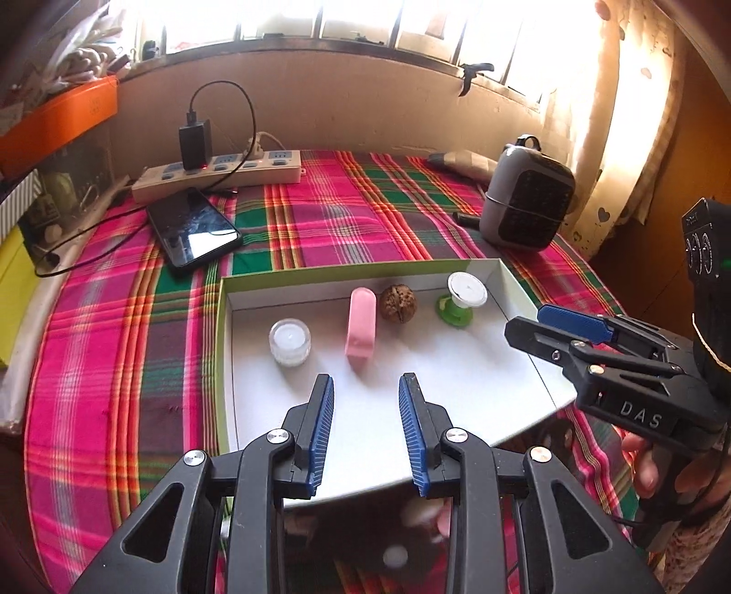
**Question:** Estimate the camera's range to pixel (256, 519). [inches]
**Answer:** 1.8

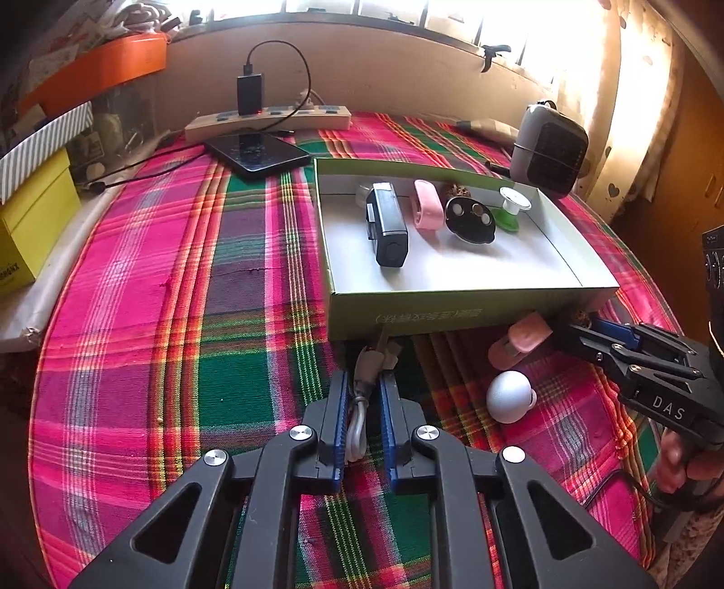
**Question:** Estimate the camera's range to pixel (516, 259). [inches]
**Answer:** 8.2

